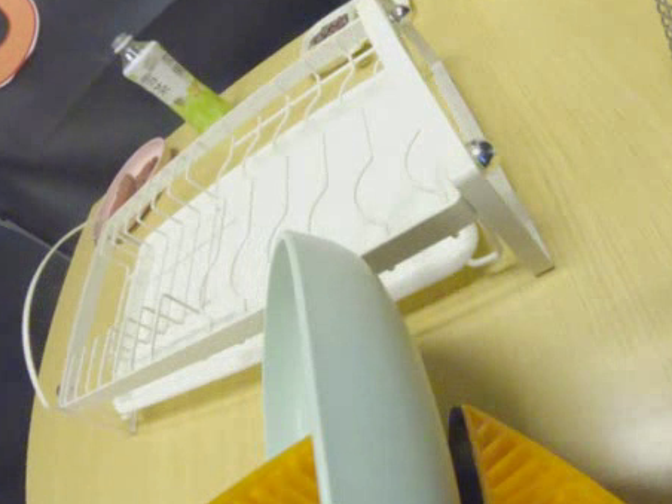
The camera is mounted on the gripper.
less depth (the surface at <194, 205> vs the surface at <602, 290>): surface at <602, 290>
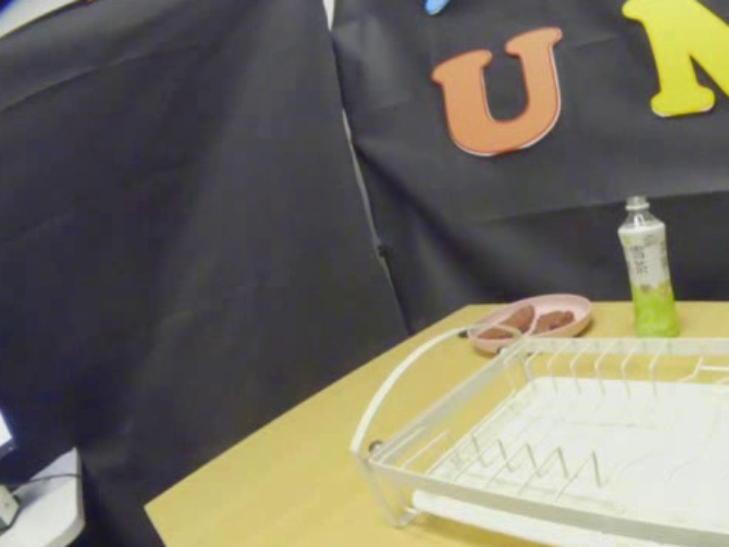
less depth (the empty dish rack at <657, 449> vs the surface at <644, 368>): empty dish rack at <657, 449>
